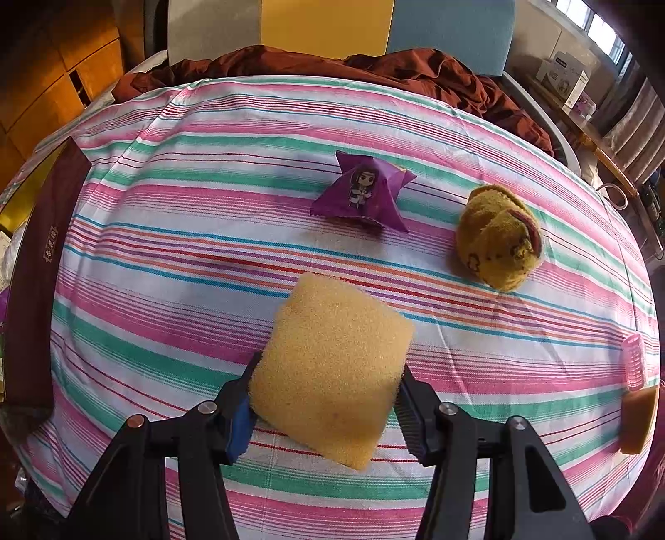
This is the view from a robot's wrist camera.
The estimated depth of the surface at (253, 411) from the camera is 9 centimeters.
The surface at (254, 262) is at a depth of 14 centimeters.
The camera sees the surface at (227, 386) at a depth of 9 centimeters.
